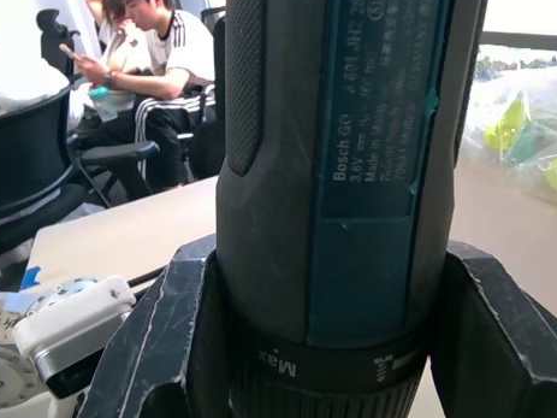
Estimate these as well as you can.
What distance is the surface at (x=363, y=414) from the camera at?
77 mm
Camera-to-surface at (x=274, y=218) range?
65 mm
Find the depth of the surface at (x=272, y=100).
60 mm
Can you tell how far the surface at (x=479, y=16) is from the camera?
60 mm
